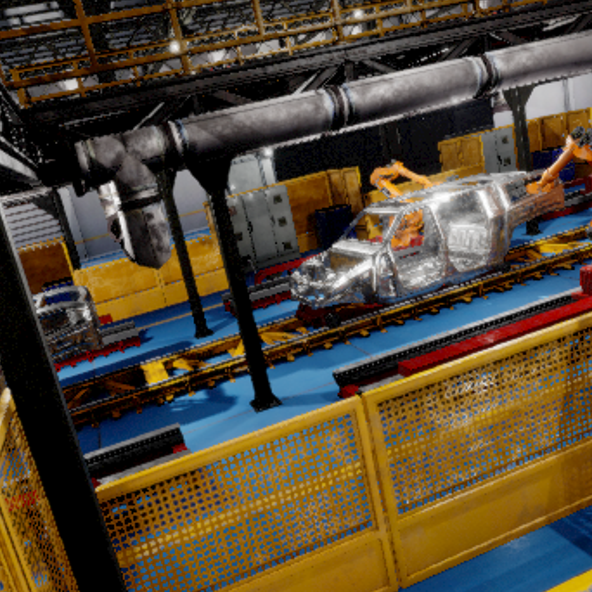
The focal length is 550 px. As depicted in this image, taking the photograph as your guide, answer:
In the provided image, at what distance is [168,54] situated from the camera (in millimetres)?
6159

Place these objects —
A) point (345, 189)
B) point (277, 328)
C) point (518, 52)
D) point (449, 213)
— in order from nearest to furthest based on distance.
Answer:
point (518, 52) → point (277, 328) → point (449, 213) → point (345, 189)

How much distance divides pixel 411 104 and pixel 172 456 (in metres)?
4.89

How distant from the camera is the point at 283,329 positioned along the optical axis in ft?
32.5

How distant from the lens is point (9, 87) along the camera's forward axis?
5.58 m

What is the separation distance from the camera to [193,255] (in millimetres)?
14137

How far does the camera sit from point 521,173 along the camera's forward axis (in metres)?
9.81

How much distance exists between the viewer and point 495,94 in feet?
42.3

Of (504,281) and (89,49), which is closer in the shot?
(89,49)

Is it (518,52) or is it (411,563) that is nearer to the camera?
(411,563)

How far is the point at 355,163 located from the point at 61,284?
13245 mm

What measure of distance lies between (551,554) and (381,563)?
3.97 feet

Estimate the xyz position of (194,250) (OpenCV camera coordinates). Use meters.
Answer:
(-2.71, -1.21, 14.13)

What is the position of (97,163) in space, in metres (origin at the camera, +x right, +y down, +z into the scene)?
(-2.08, -1.38, 5.52)

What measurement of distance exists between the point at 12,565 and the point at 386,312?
783 cm

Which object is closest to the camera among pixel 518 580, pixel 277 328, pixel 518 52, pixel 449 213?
pixel 518 580

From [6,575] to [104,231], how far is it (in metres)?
28.4

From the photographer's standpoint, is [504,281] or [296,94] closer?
[296,94]

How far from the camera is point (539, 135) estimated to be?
65.6 ft

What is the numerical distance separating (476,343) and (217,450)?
397 centimetres

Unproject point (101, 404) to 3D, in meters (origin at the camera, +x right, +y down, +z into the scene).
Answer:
(-2.89, 1.58, 7.85)

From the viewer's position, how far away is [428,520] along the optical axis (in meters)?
4.06

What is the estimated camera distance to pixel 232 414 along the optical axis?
723 cm
